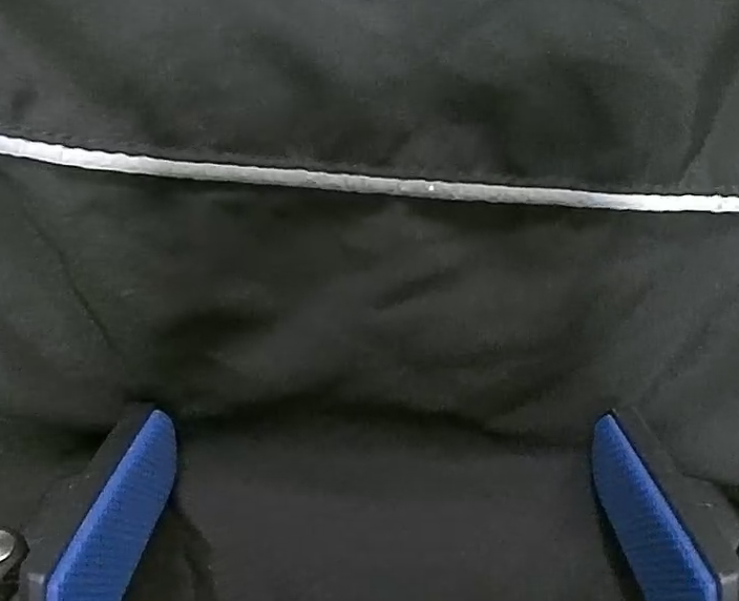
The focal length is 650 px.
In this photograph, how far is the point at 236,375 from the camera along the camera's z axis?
0.402 feet

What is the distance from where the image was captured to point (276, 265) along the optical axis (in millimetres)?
119

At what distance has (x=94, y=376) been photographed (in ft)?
0.397

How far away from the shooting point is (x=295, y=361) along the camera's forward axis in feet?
0.400
